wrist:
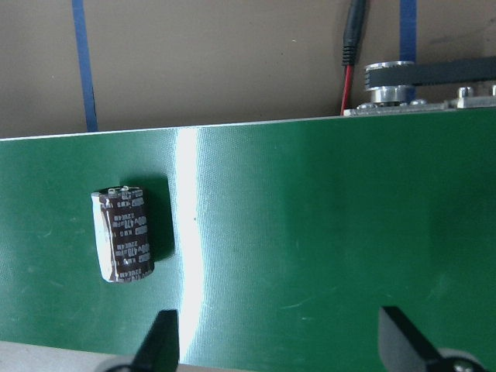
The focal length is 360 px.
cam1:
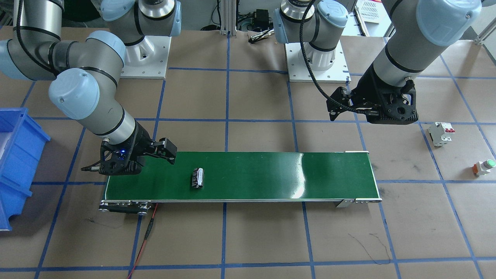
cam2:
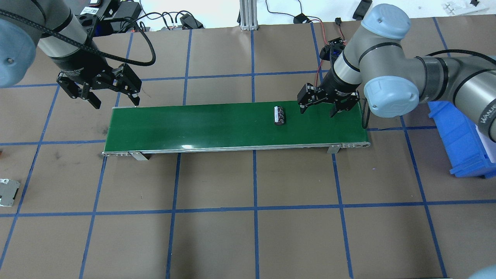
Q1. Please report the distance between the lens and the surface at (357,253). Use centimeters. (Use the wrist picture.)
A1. 19.6 cm

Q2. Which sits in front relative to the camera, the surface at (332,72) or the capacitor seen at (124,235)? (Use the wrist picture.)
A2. the capacitor seen at (124,235)

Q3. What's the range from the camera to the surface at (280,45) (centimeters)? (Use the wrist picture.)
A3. 25.1 cm

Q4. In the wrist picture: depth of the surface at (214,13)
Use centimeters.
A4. 25.9 cm

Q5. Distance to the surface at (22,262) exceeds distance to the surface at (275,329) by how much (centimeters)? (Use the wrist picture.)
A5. 3.9 cm

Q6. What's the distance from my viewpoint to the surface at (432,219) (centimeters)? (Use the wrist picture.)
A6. 18.4 cm

